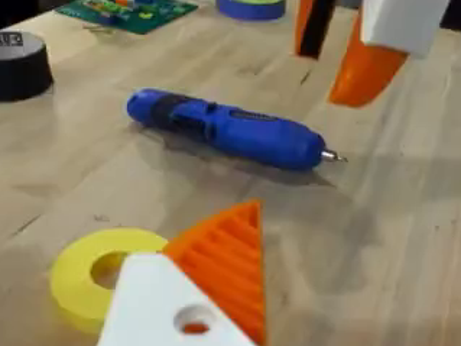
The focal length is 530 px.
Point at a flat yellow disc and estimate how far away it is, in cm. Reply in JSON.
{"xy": [100, 272], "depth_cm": 37.4}
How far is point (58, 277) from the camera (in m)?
0.354
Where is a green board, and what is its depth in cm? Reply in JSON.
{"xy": [125, 9], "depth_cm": 82.6}
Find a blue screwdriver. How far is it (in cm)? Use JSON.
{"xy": [224, 129], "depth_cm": 50.0}
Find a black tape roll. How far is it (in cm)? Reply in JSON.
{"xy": [7, 64], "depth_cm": 55.0}
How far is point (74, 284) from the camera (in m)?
0.349
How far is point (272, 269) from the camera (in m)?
0.399
